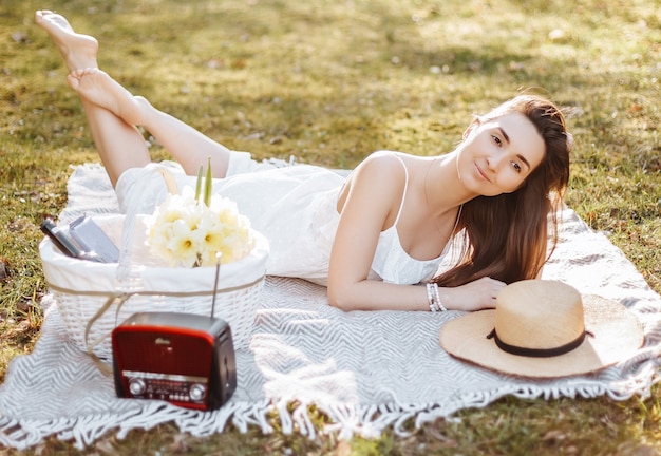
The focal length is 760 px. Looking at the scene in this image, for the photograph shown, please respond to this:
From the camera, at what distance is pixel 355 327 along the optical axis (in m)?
3.33

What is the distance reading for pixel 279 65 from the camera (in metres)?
8.27

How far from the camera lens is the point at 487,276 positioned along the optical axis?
12.6 feet

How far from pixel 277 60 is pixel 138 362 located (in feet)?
20.4

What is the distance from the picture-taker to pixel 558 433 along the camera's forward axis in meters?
2.72

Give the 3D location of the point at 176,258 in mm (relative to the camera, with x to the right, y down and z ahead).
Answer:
(-572, 112, 2846)

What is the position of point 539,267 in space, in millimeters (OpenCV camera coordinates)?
(1034, 196, 3789)

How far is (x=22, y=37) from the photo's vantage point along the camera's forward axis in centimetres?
871

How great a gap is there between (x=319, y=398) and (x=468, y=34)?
23.7 ft

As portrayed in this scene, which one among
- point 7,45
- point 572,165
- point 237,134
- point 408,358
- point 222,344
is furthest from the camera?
point 7,45

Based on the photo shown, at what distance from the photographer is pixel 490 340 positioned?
318cm

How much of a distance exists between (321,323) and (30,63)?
5.92 metres

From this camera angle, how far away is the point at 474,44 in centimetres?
870

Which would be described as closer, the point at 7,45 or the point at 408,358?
the point at 408,358

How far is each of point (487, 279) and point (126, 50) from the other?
6.27m

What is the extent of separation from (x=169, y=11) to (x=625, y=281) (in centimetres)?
808

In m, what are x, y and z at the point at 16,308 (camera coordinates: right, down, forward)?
(-1.51, 0.39, 3.67)

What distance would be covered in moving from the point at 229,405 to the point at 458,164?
1522 millimetres

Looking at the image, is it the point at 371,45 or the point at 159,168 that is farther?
the point at 371,45

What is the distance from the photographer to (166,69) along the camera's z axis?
8.10 metres

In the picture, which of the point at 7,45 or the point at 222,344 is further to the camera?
the point at 7,45

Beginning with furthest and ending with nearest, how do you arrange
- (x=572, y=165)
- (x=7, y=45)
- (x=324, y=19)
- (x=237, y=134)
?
(x=324, y=19), (x=7, y=45), (x=237, y=134), (x=572, y=165)

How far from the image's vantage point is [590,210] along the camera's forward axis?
4.82m
